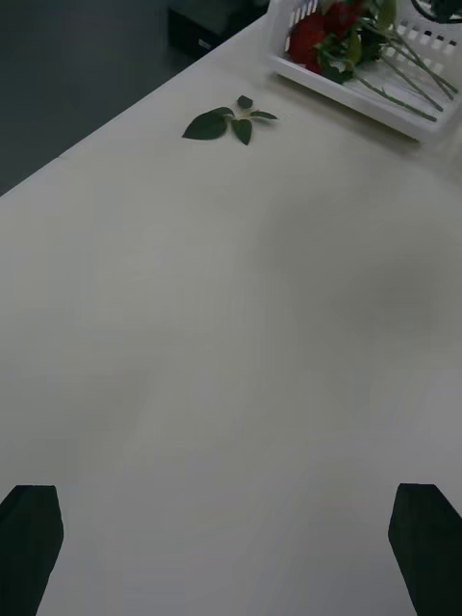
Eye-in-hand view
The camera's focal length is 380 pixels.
Prompt: What depth would a depth sensor at the camera report for point [253, 356]?
Options: 44 in | 15 in | 9 in | 26 in
Response: 15 in

Prompt: Say whether point [417, 513] sits closer to the lens than point [127, 440] does.
Options: Yes | No
Response: Yes

Prompt: Estimate the camera's range to point [285, 54].
Options: 28 in | 44 in | 107 in | 69 in
Response: 28 in

Prompt: What's the z-distance of point [185, 402] from the camera?
Options: 30 in | 14 in
Response: 14 in

Prompt: What's the camera depth reading for point [268, 449]?
Options: 26 in | 13 in
Response: 13 in

Prompt: Could you estimate how far point [311, 393] is from the camera?
Options: 7 in | 30 in | 15 in
Response: 15 in

Prompt: Say how far point [253, 356] is from point [185, 402].
Options: 9 in | 5 in | 3 in
Response: 3 in

